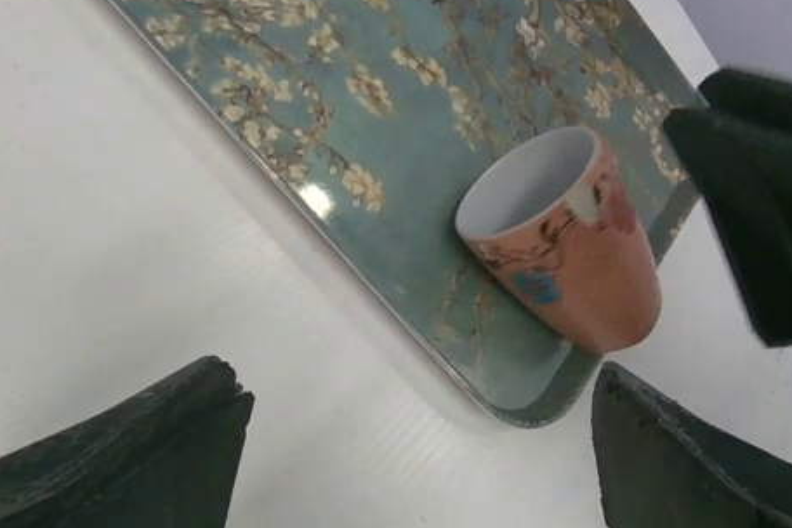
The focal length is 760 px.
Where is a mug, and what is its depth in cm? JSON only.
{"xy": [547, 223], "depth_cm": 34.4}
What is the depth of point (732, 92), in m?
0.236
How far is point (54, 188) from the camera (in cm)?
30.3
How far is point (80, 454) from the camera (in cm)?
9.3
